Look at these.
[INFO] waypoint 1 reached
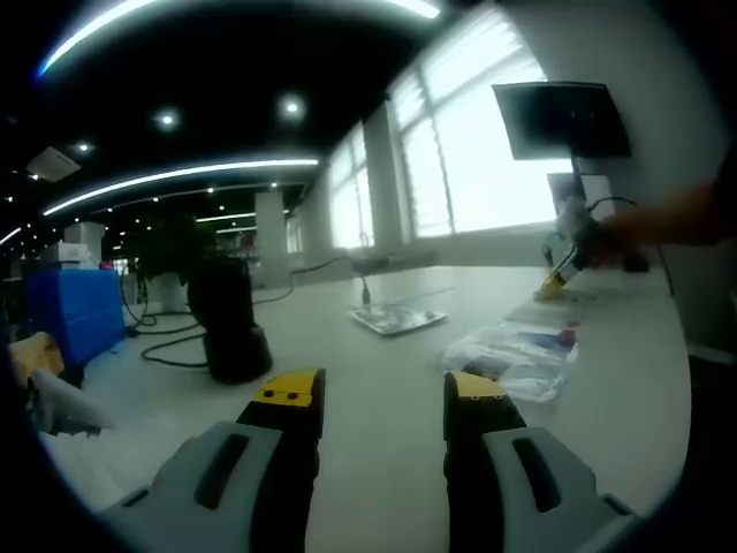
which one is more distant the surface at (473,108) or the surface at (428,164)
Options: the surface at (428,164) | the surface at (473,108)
the surface at (428,164)
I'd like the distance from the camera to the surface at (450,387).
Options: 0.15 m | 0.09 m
0.09 m
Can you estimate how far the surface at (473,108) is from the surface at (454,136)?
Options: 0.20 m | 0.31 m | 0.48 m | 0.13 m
0.31 m
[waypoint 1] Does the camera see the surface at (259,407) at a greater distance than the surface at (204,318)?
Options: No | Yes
No
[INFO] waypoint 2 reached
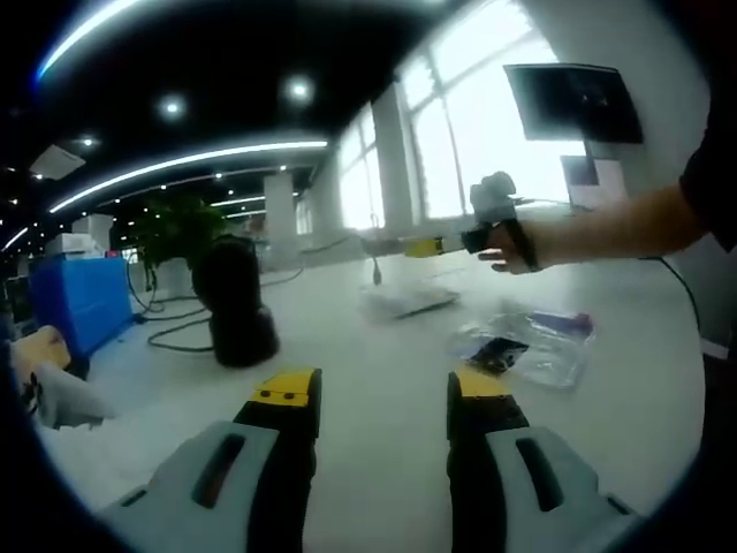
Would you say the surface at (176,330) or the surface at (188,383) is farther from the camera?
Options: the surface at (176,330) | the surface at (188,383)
the surface at (176,330)
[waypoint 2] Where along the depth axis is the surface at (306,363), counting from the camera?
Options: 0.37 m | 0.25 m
0.25 m
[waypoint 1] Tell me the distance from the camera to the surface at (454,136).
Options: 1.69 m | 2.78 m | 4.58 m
1.69 m
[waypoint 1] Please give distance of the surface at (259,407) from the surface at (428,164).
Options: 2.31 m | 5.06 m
2.31 m
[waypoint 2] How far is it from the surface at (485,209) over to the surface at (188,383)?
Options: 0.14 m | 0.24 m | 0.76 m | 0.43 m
0.43 m
